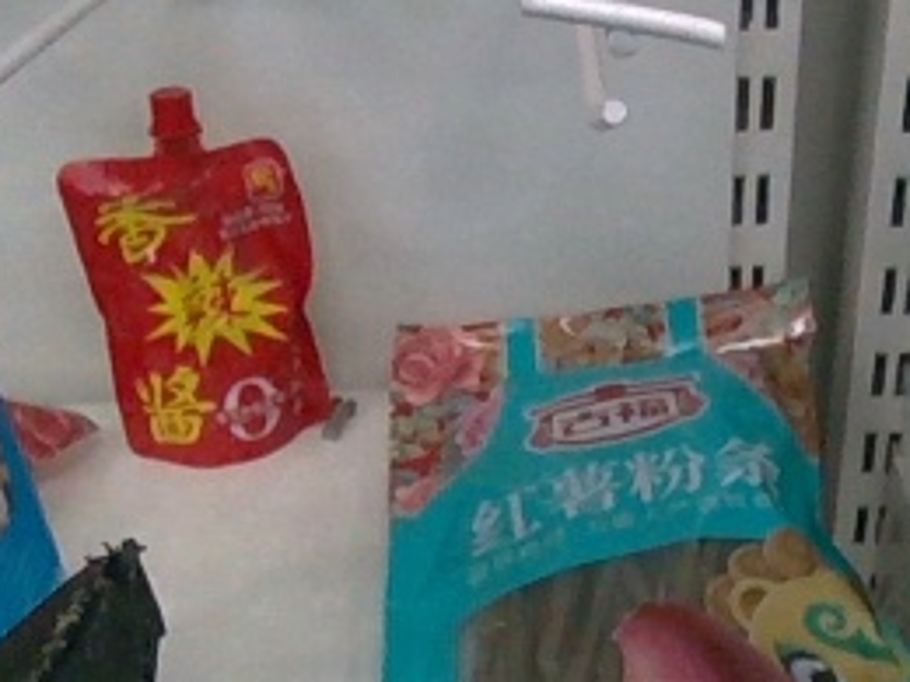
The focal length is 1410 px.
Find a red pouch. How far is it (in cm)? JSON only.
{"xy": [190, 229], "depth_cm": 59.6}
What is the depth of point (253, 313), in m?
0.62
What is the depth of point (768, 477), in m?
0.55
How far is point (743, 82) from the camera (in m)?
0.65
